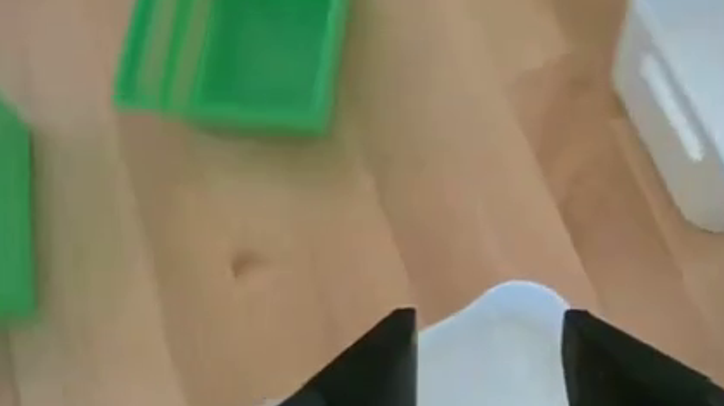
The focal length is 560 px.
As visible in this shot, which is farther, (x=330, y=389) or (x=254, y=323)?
(x=254, y=323)

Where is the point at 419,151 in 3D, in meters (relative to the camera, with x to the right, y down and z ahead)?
(0.034, -0.030, 0.333)

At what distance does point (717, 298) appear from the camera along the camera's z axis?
0.910ft

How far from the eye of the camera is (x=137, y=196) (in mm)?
359

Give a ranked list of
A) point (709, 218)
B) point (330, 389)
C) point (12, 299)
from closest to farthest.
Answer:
point (330, 389), point (709, 218), point (12, 299)

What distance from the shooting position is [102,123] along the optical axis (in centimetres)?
37.8

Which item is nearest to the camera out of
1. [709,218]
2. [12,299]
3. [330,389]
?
[330,389]

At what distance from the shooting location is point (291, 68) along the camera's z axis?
0.362 m

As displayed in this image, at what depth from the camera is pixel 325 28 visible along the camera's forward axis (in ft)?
1.197

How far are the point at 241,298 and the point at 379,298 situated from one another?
3.15 inches

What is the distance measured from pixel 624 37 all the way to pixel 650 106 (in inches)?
1.49

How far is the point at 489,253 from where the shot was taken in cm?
30.9

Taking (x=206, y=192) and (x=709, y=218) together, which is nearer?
(x=709, y=218)

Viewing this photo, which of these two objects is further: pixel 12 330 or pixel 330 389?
pixel 12 330

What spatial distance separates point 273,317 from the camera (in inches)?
12.70

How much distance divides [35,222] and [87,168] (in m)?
0.045

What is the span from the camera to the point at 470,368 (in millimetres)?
294

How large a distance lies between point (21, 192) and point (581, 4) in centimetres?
35.9

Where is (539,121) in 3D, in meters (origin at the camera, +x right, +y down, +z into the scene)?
(0.105, -0.048, 0.324)

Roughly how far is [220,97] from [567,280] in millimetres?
237

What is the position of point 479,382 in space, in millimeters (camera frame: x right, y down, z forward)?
(63, 97, 291)

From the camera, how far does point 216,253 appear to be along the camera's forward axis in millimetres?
339

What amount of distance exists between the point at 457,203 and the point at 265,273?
11.8 centimetres
